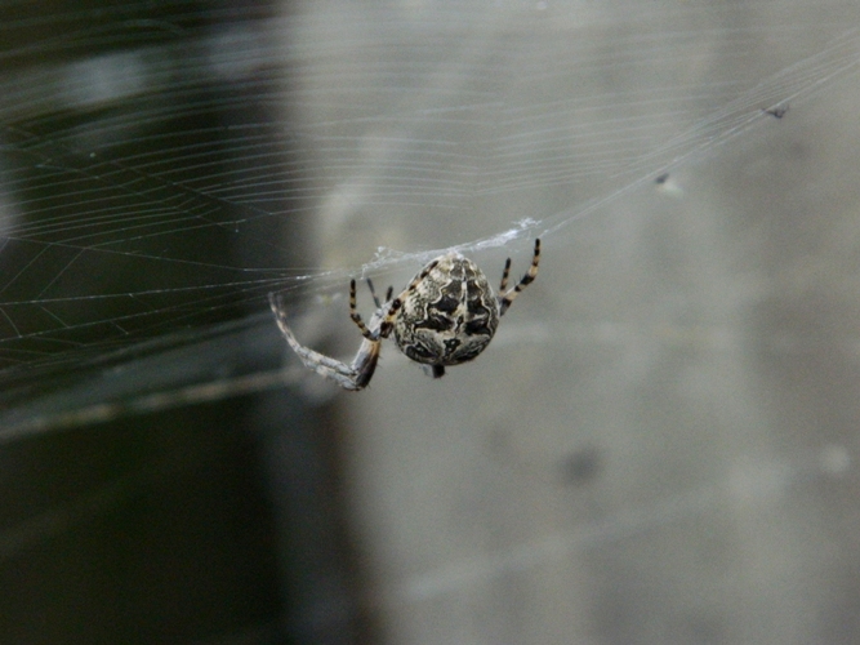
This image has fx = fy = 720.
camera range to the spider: 6.6 centimetres
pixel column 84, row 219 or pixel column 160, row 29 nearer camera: pixel column 84, row 219
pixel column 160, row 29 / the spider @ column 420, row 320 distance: 5.7 centimetres
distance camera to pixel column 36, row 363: 7.6 centimetres
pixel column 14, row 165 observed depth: 7.4 centimetres
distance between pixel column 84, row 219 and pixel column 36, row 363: 1.7 centimetres
